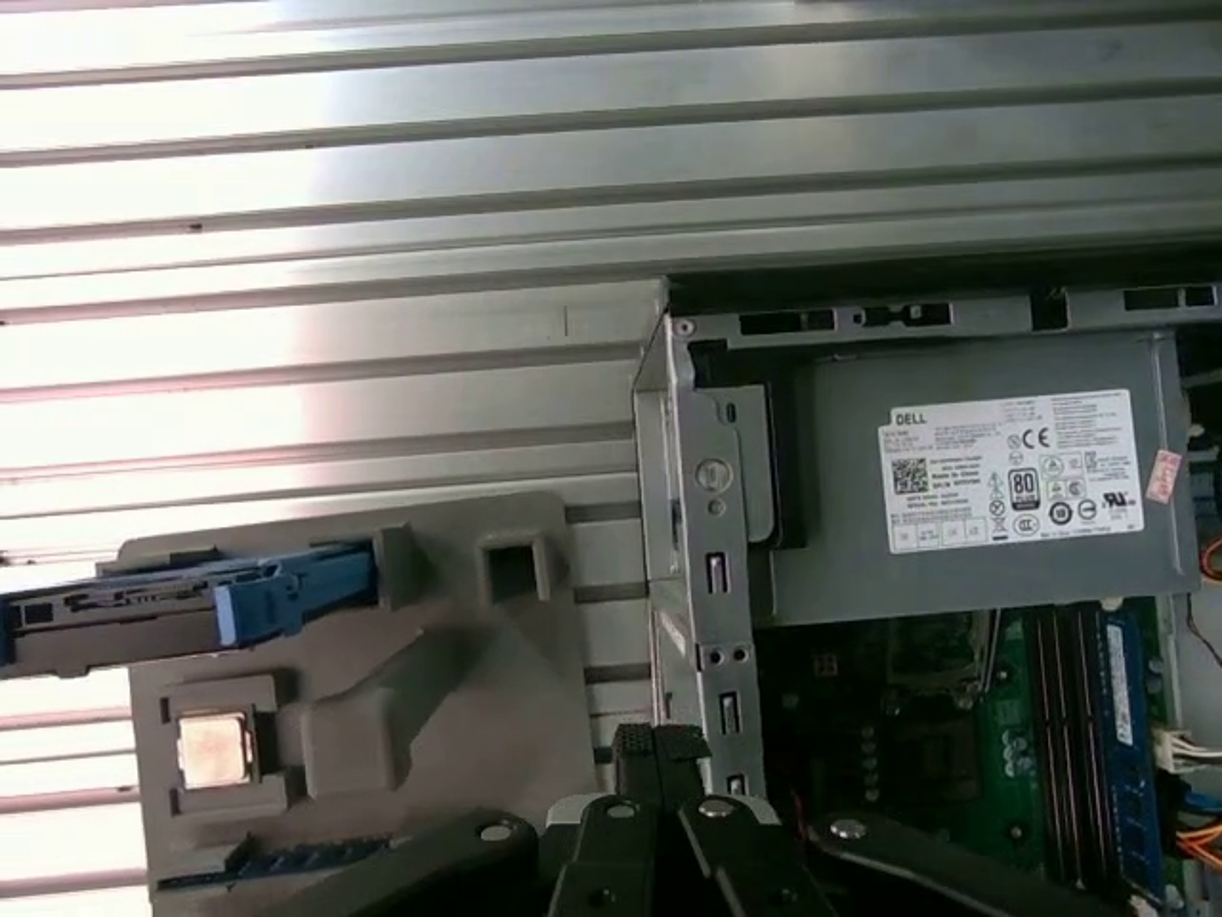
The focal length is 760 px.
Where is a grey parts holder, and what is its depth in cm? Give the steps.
Pixel: (256, 784)
Endpoints: (136, 733), (581, 680)
Size in the image = √((581 − 136)² + (733 − 680)²) = 448 px
True size ≈ 21.5 cm
Distance from the camera = focal length × true size ÷ size in the image = 760 × 21.5 ÷ 448 = 36.5 cm
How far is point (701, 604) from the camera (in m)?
0.206
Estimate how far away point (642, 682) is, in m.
0.375
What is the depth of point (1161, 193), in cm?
39.4
